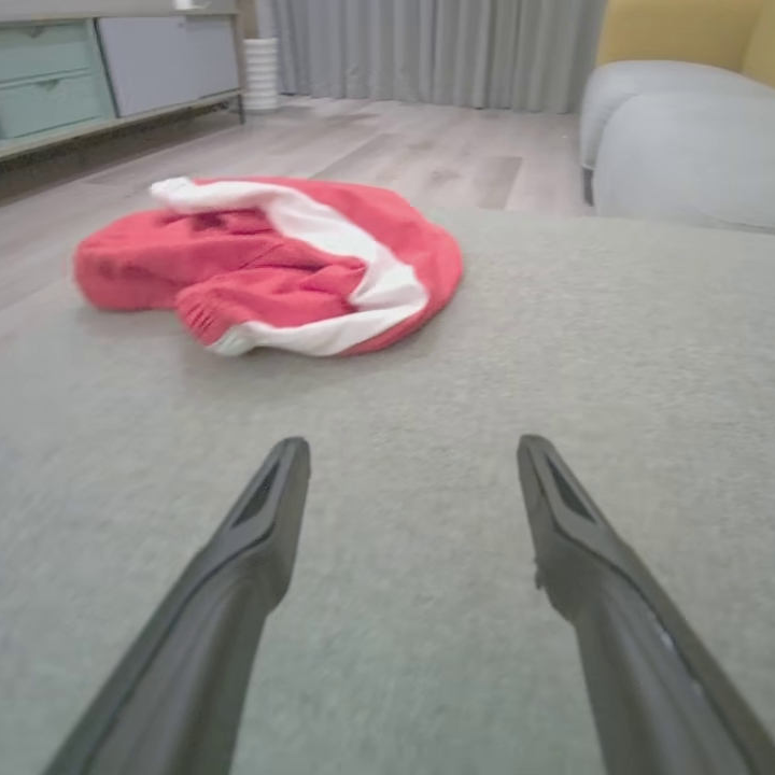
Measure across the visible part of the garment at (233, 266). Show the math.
Actual size ≈ 21.4 cm
Edges: (74, 266), (461, 266)
Apparent size = 461 - 74 = 387 px
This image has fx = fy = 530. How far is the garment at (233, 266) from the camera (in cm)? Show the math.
Distance = focal length × actual size / apparent size = 530 × 21.4 / 387 = 29.3 cm
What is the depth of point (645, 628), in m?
0.06
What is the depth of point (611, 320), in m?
0.27
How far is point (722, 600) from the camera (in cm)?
15.5
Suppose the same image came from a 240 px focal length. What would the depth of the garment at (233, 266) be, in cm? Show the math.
Distance = focal length × actual size / apparent size = 240 × 21.4 / 387 = 13.3 cm
